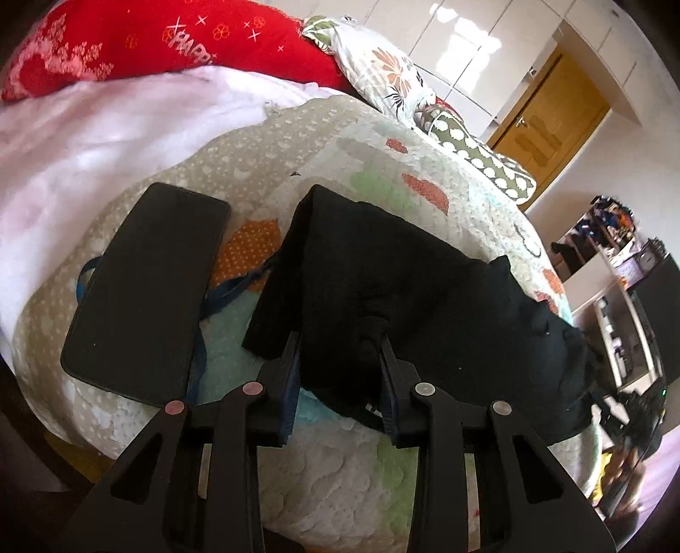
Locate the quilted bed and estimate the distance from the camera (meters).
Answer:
(383, 179), 0.340 meters

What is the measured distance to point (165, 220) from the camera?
0.506ft

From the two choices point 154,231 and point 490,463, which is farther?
point 154,231

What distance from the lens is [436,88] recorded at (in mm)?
1559

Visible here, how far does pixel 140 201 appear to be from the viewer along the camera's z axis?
0.150 m

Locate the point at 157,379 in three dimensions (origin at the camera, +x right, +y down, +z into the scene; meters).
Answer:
(-0.089, 0.051, 0.101)

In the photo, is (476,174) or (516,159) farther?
(516,159)

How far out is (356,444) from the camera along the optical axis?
0.131 m

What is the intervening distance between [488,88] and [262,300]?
7.706 feet

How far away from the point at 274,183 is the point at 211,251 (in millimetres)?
109

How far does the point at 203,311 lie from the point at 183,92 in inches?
17.04

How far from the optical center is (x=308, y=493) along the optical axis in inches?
4.08

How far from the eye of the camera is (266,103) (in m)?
0.353

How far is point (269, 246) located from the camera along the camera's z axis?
0.192 meters

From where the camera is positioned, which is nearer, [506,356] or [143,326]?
[143,326]

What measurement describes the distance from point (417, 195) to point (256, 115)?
10.30 inches

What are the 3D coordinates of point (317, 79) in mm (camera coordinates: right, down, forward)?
(-51, -515, 537)

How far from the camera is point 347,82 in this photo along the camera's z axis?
0.571 metres
